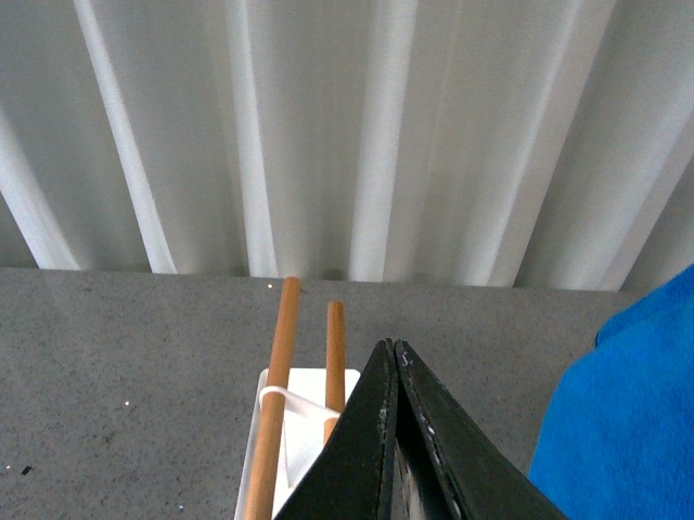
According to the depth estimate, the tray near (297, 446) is 15.2 inches from the camera.
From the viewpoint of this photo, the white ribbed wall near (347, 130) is 20.0 inches away.
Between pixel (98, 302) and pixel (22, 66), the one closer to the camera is pixel (22, 66).
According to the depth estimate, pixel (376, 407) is 2.9 inches from the camera.
